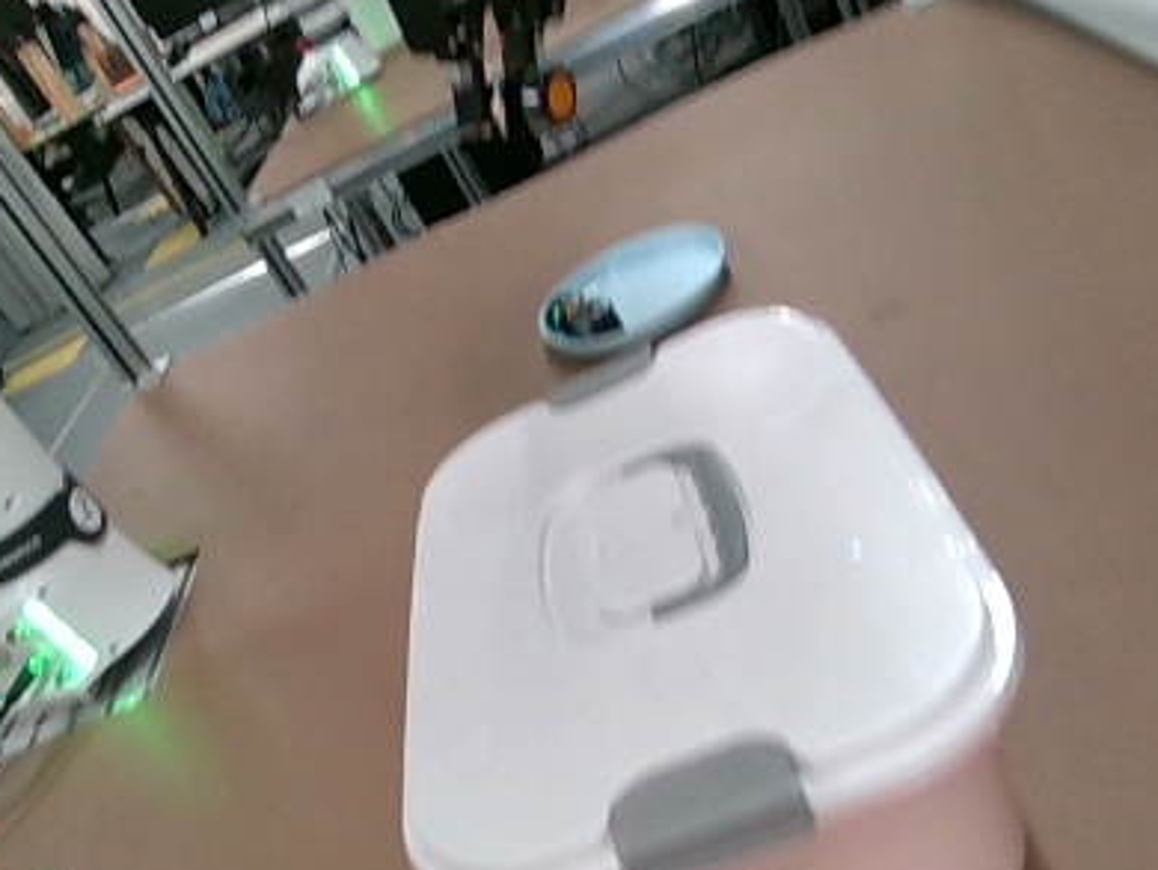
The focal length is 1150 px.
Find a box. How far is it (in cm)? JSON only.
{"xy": [714, 648], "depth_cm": 43.4}
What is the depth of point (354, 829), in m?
0.686
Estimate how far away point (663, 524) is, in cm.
51.3
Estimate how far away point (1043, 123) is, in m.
0.983
